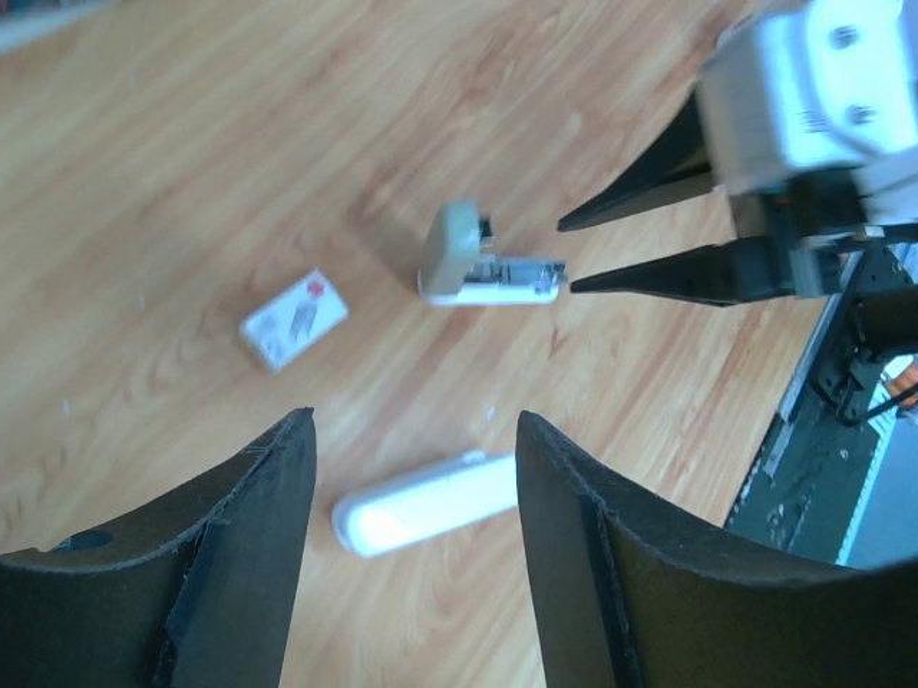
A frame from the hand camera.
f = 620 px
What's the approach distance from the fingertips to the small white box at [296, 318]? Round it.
approximately 15cm
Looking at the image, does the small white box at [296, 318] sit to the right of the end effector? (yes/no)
no
